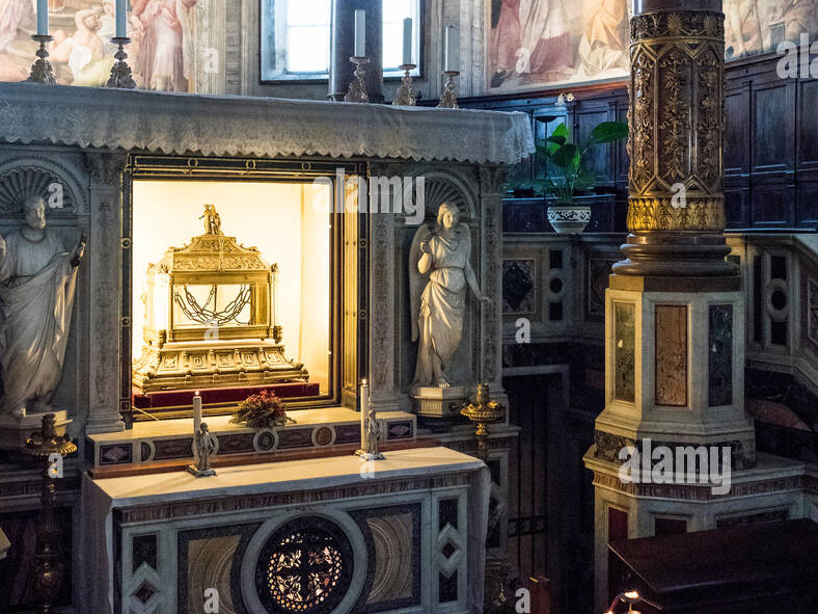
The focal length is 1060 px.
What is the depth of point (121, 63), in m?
7.234
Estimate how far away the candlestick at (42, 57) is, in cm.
707.4
